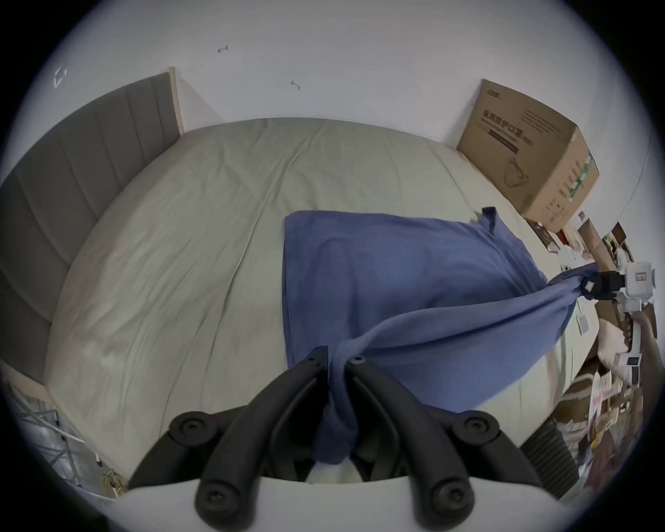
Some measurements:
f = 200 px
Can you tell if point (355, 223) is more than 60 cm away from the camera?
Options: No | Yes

No

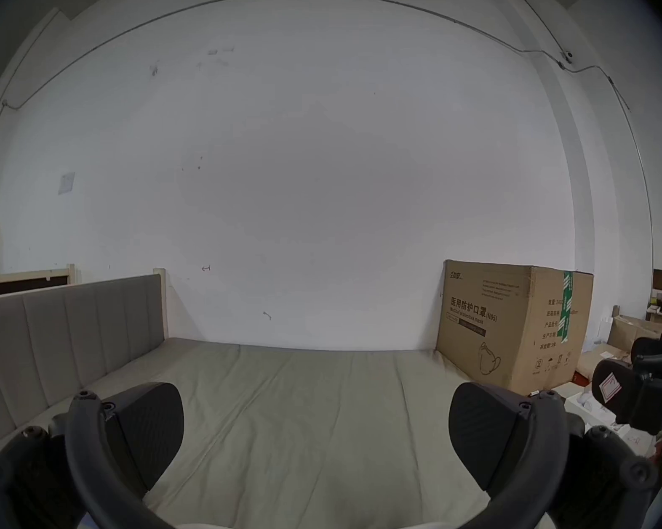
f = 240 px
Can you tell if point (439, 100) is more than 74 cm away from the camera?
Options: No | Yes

Yes

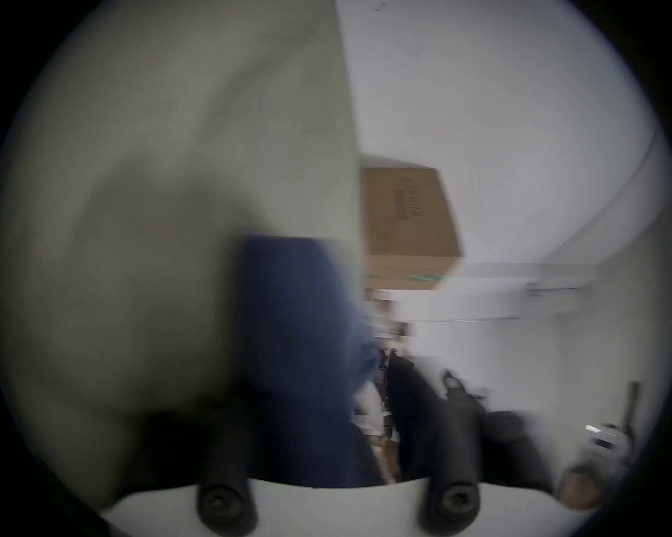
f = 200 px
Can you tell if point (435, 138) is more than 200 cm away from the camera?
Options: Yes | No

No

